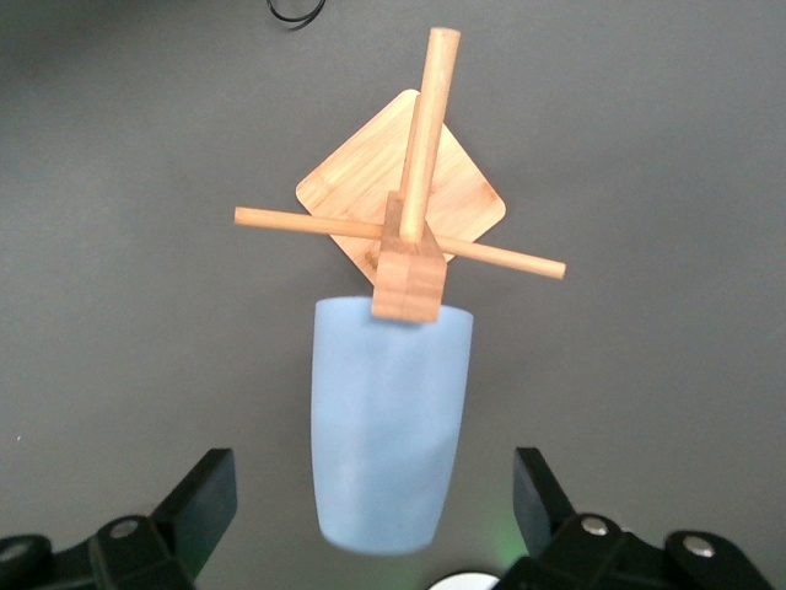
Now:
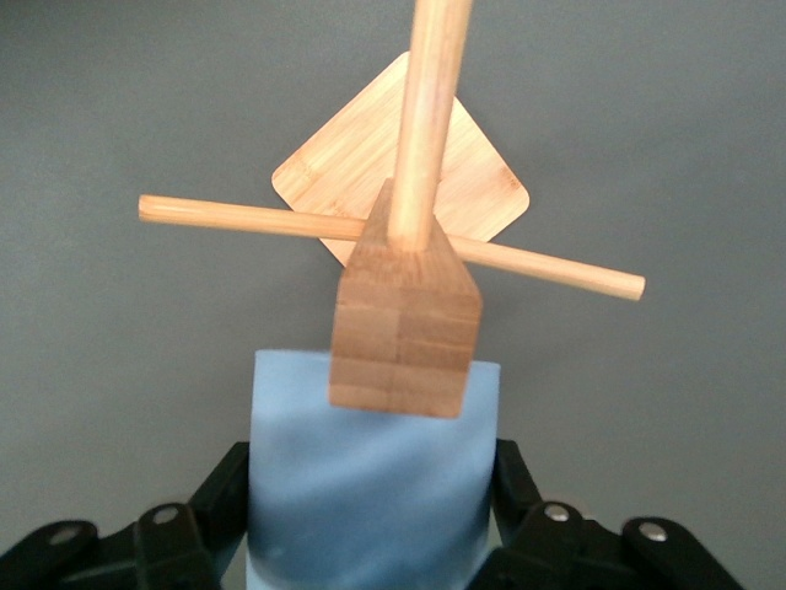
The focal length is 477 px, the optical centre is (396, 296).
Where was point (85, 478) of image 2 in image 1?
[130, 442]
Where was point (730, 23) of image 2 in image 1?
[663, 71]
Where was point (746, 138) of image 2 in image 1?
[680, 160]
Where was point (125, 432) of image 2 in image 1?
[166, 402]
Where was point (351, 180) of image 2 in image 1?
[361, 191]
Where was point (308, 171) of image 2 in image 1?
[326, 184]
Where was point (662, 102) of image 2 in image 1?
[612, 131]
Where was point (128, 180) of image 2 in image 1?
[177, 190]
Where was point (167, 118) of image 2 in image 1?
[211, 140]
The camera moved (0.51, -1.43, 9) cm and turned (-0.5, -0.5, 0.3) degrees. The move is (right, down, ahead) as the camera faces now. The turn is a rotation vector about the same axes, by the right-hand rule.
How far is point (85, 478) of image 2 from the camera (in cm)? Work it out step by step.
In image 1: (130, 442)
Lens distortion: small
Without the rotation = (130, 442) rotated by (0.5, 0.5, -0.3) degrees = (137, 438)
Parallax in x = 137 − 85 = 52 px
Pixels from centre = 137 − 396 = -259 px
Depth = (focal length × move right − pixels from centre × move ahead) / parallax = (477 × 0.51 − (-259) × 9) / 52 = (243.27 − (-2331)) / 52 = 2574.27 / 52 = 49.5 cm
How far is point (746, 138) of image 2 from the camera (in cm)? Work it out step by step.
In image 1: (680, 160)
Lens distortion: small
Without the rotation = (680, 160) rotated by (0.5, 0.5, -0.3) degrees = (686, 153)
Parallax in x = 686 − 746 = -60 px
Pixels from centre = 686 − 396 = 290 px
Depth = (focal length × move right − pixels from centre × move ahead) / parallax = (477 × 0.51 − 290 × 9) / (-60) = (243.27 − 2610) / (-60) = -2366.73 / (-60) = 39.4 cm
